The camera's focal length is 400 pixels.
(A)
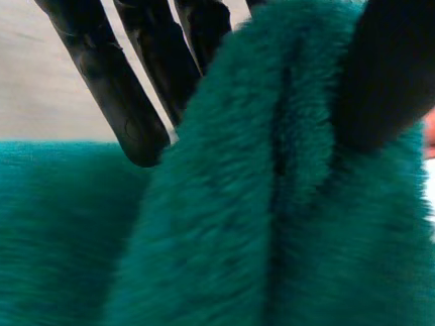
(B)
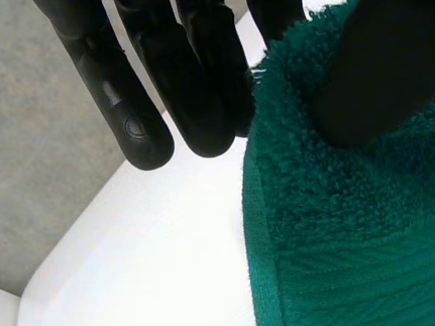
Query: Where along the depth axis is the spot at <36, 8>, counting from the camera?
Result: 59.9 centimeters
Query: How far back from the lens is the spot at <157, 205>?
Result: 48.1 centimeters
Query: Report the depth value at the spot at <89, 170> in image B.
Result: 69.2 centimeters
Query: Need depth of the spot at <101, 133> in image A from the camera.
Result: 66.6 centimeters
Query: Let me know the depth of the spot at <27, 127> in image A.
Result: 61.3 centimeters
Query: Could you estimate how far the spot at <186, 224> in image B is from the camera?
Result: 40.0 centimeters
